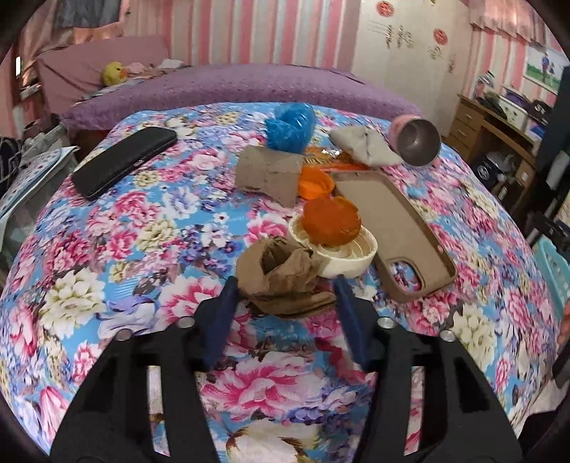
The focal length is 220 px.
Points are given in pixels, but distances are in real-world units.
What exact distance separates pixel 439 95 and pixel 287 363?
3032mm

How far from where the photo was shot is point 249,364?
9.1cm

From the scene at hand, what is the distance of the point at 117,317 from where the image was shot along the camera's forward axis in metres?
0.10

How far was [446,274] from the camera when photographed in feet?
0.47

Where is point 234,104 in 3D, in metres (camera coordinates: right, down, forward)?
(-0.097, -0.237, 0.372)

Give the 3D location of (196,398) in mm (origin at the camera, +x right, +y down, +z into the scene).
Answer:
(-23, 45, 42)

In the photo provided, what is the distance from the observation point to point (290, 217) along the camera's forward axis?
0.591 feet

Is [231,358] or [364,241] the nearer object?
[231,358]

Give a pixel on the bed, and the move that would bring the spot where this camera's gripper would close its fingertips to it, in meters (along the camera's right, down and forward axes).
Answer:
[107, 249], offset (-0.141, -0.017, 0.002)

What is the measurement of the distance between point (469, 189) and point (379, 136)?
0.17 metres

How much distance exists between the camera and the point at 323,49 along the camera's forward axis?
2.04 metres

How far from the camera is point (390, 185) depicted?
222 mm

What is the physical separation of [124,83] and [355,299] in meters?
1.93

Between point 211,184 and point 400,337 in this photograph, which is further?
point 211,184

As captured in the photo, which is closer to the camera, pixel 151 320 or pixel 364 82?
pixel 151 320

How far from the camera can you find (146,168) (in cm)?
21.3

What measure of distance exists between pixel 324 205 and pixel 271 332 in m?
0.09

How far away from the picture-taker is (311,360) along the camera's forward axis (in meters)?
0.10

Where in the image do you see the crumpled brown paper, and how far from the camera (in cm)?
[281,271], 10.2 cm

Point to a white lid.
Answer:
[342,256]
